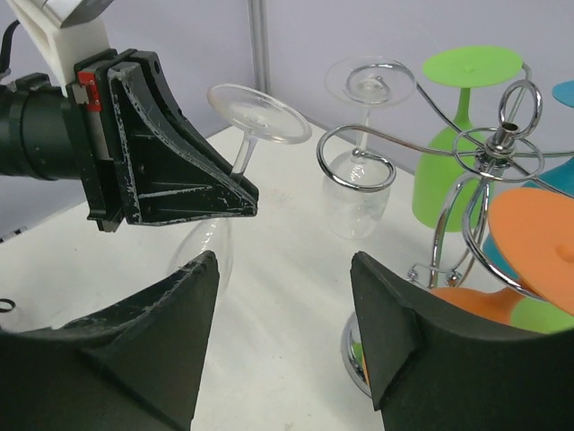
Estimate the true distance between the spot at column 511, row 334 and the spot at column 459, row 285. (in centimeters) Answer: Around 22.9 cm, point to point.
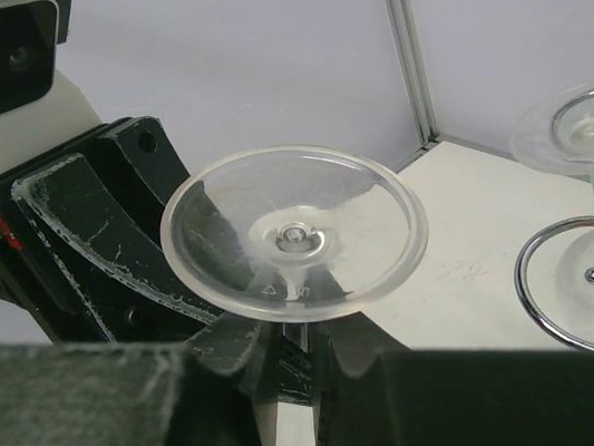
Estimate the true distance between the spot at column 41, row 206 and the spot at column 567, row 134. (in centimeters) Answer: Around 22.4 cm, point to point.
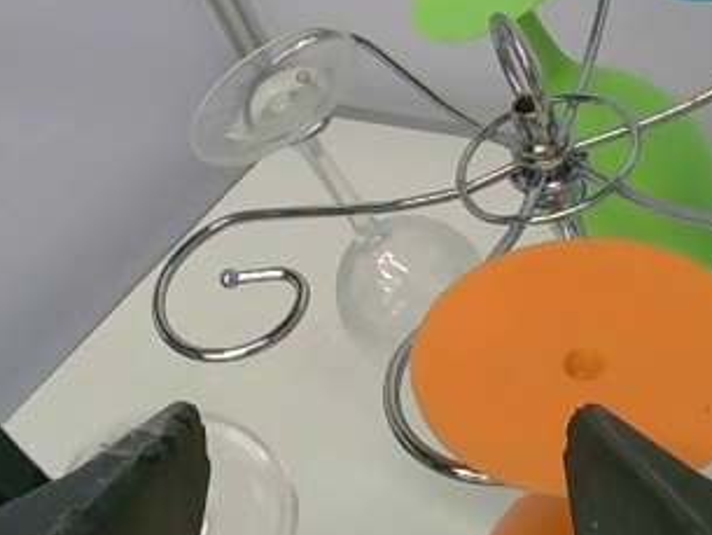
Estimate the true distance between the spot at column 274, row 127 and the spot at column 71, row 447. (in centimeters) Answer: Around 52.1 cm, point to point.
